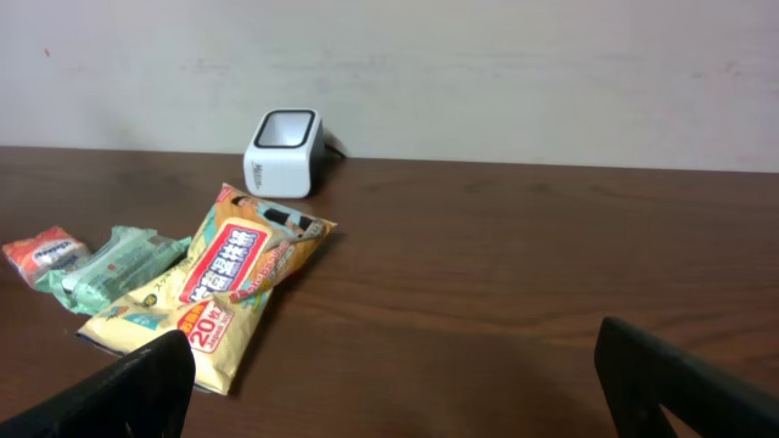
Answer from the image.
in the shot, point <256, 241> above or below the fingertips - above
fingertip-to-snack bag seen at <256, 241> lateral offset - left: 11.4 cm
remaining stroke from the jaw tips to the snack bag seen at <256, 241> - 23.0 cm
